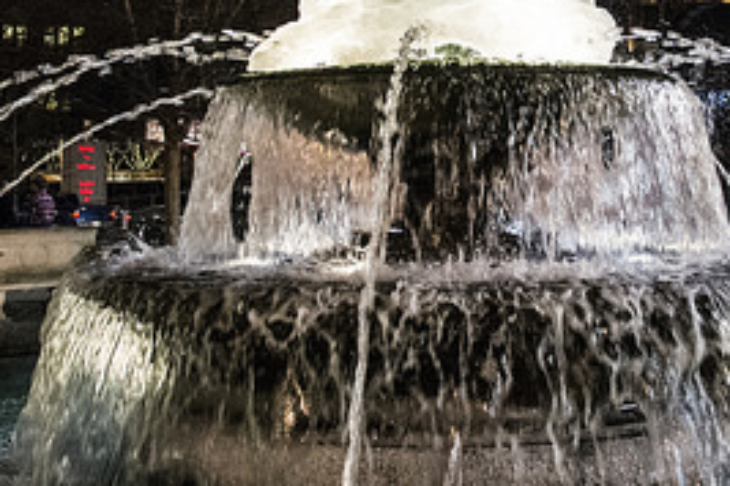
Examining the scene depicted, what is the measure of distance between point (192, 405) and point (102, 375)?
0.77 m

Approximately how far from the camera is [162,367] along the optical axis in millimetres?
6501

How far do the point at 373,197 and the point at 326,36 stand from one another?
1612mm

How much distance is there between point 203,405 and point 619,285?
2.11 metres

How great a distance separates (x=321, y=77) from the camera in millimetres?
7923

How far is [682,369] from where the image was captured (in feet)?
20.1

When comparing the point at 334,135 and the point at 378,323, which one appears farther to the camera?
the point at 334,135

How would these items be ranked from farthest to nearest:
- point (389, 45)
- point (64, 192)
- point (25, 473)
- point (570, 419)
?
point (64, 192) > point (389, 45) > point (25, 473) > point (570, 419)

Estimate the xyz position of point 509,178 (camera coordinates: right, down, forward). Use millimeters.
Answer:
(874, -387, 7601)

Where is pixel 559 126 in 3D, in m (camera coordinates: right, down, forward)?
(1.18, -0.71, 7.64)

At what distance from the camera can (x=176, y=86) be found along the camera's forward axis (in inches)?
980

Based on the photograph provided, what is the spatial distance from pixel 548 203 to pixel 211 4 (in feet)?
55.6

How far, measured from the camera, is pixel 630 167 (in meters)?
8.00

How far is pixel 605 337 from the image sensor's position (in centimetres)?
600

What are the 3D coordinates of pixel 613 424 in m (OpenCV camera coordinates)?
(1.19, 0.87, 6.10)

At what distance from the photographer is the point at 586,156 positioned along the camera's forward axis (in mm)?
7772

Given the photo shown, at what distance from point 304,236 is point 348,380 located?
2.51 metres

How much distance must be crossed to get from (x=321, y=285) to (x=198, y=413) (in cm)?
86

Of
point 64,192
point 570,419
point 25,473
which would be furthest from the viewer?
point 64,192

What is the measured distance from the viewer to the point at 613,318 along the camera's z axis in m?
6.01

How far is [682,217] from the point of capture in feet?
27.6

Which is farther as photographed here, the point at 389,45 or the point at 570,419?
the point at 389,45

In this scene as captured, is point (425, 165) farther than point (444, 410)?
Yes
